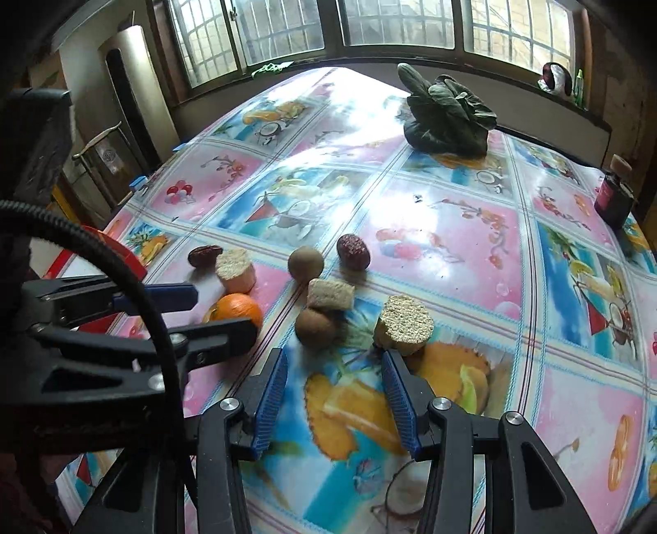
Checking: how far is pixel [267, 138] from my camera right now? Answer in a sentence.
Pixel [267, 138] sits 0.303m from the camera.
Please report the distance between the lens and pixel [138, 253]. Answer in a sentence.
Pixel [138, 253] lies at roughly 0.231m from the camera.
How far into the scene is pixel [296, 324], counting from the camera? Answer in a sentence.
Relative to the camera, pixel [296, 324] sits at a depth of 0.132m.
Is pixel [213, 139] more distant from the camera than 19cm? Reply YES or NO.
YES.
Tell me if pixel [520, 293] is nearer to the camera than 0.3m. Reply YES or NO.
YES.
